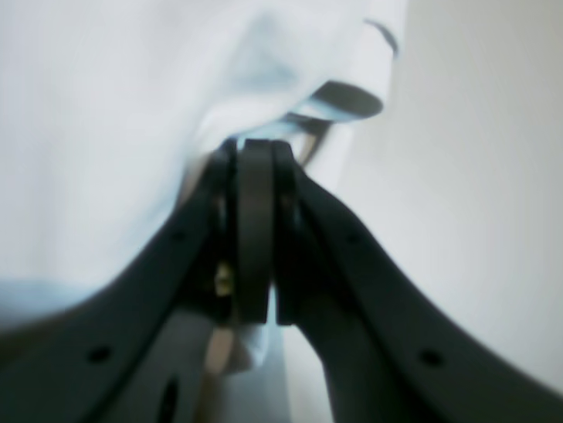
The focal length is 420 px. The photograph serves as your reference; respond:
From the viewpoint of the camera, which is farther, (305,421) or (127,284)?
(305,421)

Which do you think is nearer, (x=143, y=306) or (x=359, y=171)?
(x=143, y=306)

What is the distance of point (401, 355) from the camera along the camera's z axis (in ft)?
0.191

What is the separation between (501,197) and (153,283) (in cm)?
12.6

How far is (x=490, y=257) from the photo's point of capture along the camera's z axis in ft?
0.476

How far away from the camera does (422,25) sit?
14.6cm

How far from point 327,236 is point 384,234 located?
57 mm

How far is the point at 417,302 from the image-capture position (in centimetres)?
6.8

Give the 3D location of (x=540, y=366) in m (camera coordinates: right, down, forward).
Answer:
(0.088, 0.052, 0.147)

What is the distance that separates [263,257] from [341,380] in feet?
0.093

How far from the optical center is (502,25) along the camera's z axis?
0.157 metres

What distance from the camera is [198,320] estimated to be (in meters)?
0.082

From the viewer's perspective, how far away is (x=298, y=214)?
90mm

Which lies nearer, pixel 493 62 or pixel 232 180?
pixel 232 180

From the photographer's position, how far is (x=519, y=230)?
0.492 feet

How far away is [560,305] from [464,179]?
0.057m

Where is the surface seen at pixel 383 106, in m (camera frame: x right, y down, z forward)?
(0.032, -0.033, 0.135)

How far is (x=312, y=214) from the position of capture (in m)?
0.088

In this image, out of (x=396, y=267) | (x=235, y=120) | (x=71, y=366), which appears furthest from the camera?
(x=235, y=120)

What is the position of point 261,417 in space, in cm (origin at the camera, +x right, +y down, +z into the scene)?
(-0.6, 5.6, 11.6)

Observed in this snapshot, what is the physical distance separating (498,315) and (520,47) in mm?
97

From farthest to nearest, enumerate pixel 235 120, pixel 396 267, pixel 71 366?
pixel 235 120 → pixel 396 267 → pixel 71 366
